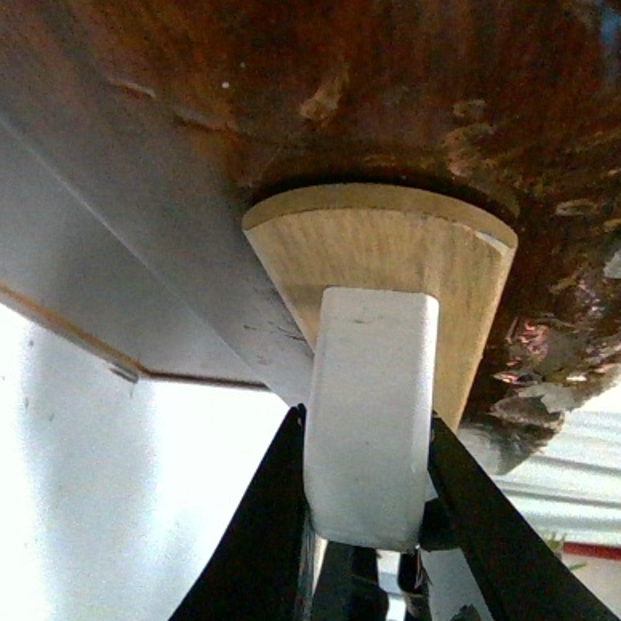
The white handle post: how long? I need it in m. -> My estimate is 0.031 m.
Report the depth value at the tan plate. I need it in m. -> The depth is 0.065 m.
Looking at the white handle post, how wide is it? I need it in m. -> 0.014 m
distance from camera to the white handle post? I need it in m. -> Approximately 0.072 m.
